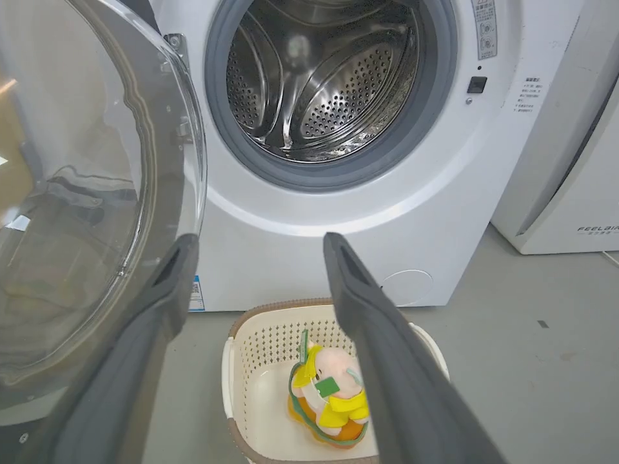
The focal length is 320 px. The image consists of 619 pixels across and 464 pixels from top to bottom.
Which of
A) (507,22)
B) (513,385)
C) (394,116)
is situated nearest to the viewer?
(507,22)

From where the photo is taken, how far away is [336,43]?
2.398ft

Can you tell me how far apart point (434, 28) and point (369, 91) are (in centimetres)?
37.2

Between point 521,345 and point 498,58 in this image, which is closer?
point 498,58

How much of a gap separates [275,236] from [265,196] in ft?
0.24

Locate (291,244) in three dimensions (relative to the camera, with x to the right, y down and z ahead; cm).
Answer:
(-3.4, 2.3, 56.7)

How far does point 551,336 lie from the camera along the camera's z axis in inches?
28.50

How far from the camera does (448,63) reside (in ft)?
1.41

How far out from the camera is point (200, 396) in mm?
545

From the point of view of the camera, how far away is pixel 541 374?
64.9 cm

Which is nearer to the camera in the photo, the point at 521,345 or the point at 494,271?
the point at 521,345

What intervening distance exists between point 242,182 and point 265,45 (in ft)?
1.31

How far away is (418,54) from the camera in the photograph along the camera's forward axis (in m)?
0.45

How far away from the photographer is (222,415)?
1.719 ft

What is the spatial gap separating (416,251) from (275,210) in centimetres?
27.3

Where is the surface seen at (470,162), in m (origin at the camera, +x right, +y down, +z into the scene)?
(0.244, -0.106, 0.510)

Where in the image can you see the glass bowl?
[18,193]

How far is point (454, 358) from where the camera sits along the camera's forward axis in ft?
2.16
